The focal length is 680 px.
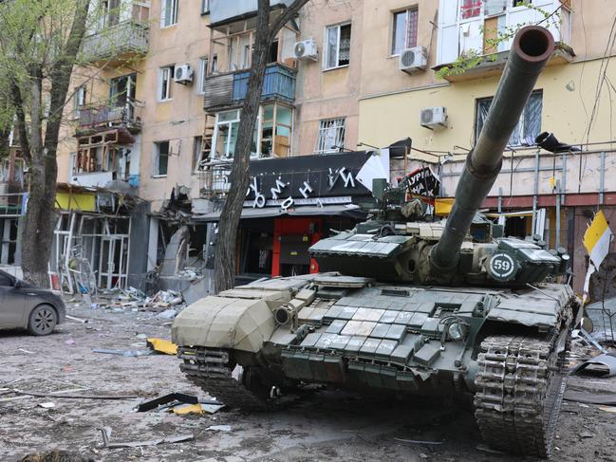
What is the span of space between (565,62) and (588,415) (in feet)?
32.4

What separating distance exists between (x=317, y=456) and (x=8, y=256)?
29.4m

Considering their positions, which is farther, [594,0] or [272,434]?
[594,0]

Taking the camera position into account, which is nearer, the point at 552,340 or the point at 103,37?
the point at 552,340

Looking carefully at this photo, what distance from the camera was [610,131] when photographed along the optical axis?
14.2m

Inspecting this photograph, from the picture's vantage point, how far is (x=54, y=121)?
1602 centimetres

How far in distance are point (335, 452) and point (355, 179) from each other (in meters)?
11.2

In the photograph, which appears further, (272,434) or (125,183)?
(125,183)

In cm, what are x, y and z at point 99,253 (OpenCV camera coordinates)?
(-798, 87, 2584)

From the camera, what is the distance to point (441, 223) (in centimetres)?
759

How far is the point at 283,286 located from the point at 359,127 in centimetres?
1216

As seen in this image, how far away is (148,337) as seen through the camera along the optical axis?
13.2 metres

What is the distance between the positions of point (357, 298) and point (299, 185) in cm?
1115

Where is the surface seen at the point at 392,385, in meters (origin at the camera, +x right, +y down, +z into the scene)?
(0.69, 1.27, 5.55)

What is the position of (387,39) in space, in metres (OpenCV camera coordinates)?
(2.13, -5.13, 18.09)

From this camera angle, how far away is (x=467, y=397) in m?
5.68

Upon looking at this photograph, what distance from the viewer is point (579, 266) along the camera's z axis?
14328 millimetres

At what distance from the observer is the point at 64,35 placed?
16.0 metres

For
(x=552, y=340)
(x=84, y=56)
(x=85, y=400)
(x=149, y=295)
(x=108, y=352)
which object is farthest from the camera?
(x=149, y=295)

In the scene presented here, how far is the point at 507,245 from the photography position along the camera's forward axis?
21.4 feet

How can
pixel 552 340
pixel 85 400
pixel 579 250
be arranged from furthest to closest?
pixel 579 250 > pixel 85 400 > pixel 552 340

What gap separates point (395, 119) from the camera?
17.7m

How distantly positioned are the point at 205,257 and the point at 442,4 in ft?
33.9
